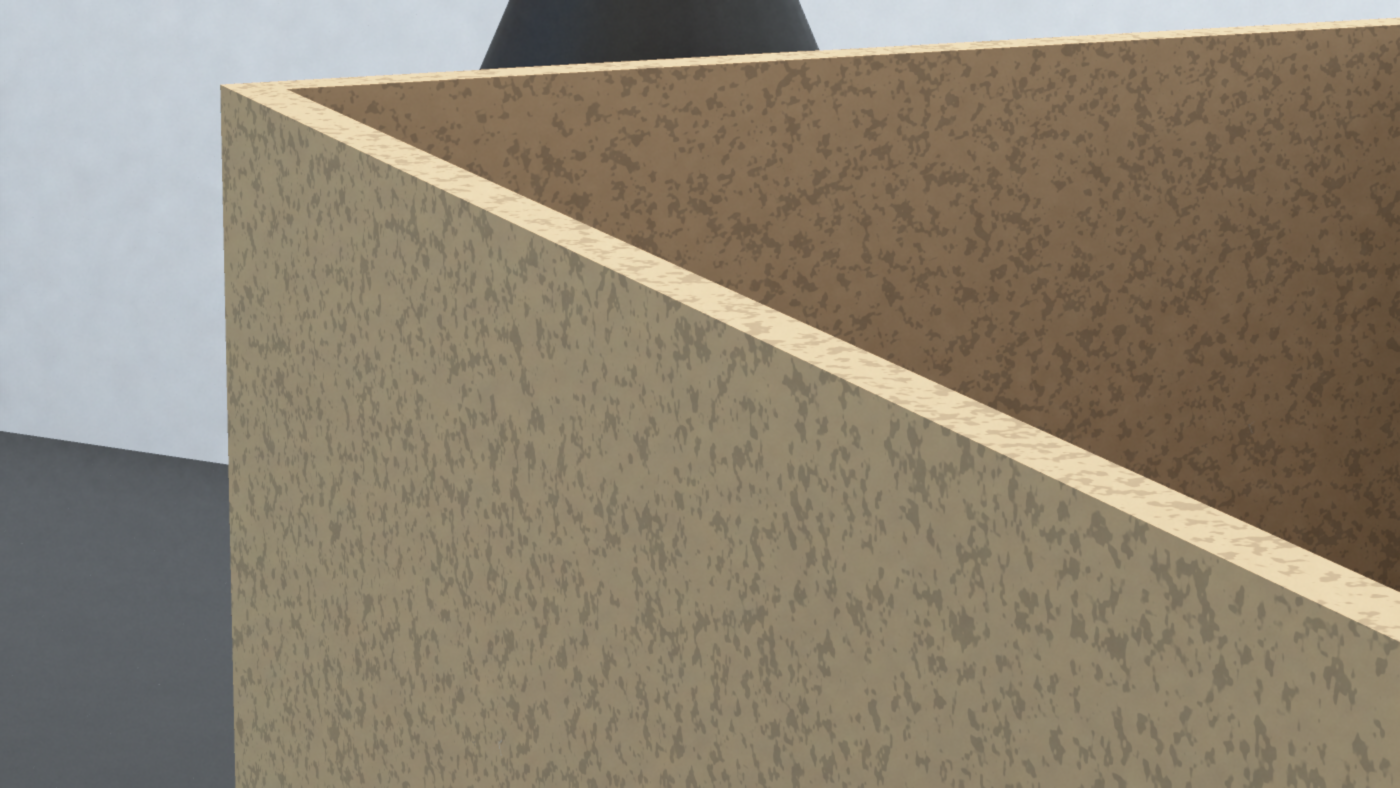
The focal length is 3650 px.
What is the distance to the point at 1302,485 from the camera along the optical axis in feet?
1.862

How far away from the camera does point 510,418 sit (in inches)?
15.76

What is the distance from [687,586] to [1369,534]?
24.0 centimetres

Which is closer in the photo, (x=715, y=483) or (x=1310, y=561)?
(x=1310, y=561)

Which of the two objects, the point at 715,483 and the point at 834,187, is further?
the point at 834,187

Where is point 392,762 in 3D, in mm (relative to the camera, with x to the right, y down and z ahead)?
(-38, 45, 447)

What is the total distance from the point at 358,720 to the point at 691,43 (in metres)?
0.128

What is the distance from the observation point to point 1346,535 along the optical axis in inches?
22.56

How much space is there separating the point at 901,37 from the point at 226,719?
105.8 centimetres

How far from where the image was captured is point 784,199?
1.702 feet

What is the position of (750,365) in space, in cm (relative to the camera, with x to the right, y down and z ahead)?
(0.5, -0.3, 34.2)

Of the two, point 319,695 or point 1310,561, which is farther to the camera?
point 319,695

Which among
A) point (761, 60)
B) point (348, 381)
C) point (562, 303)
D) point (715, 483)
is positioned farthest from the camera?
point (761, 60)

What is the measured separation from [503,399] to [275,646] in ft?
0.323

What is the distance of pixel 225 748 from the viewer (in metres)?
3.449

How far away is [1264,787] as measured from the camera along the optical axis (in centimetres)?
26.7

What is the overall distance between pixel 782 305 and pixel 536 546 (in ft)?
0.435

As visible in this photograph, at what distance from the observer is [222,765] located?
3403 millimetres

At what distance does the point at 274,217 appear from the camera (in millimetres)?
471

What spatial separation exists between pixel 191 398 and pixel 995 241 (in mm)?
4004

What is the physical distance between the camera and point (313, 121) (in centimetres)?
45.9

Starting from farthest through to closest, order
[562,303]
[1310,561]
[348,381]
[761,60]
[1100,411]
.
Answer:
1. [1100,411]
2. [761,60]
3. [348,381]
4. [562,303]
5. [1310,561]

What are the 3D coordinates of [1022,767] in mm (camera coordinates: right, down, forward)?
(27, 31, 300)
